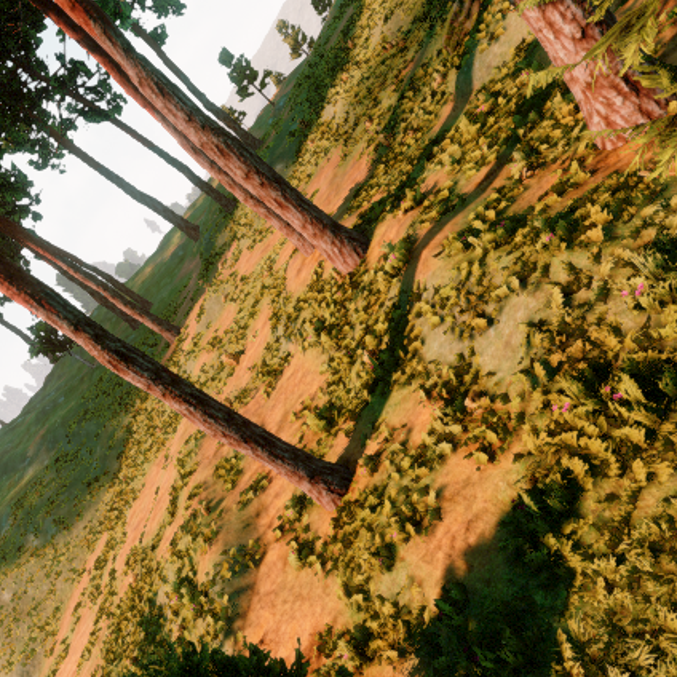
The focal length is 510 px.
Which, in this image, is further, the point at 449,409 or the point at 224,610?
the point at 224,610

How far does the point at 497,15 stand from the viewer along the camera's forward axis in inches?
567

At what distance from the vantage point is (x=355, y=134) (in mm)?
22104

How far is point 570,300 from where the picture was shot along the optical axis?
6586mm

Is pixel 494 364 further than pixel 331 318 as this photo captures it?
No

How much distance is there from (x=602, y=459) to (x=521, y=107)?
28.0ft

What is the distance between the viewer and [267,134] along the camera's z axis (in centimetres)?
3485

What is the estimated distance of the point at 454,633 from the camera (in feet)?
19.3

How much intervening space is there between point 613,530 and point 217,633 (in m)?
7.87

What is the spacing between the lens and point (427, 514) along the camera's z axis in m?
7.10

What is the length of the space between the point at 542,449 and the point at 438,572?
6.66 ft

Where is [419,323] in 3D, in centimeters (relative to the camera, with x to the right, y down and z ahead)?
(145, -23, 973)

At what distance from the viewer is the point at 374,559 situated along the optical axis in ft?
23.9

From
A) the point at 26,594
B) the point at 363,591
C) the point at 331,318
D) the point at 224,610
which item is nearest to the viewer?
the point at 363,591

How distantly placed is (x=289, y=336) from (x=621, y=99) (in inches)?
408

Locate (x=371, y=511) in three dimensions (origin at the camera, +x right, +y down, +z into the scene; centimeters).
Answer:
(52, 288, 823)

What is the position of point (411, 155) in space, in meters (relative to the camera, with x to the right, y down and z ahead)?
(2.03, -5.24, 15.89)

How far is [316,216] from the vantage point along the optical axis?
13.2 meters

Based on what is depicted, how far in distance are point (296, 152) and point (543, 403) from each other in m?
25.3

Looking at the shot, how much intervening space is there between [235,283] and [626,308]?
815 inches

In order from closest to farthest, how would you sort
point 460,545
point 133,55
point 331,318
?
point 460,545
point 133,55
point 331,318

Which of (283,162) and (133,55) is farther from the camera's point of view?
(283,162)

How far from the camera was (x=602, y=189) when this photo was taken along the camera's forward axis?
7126 mm
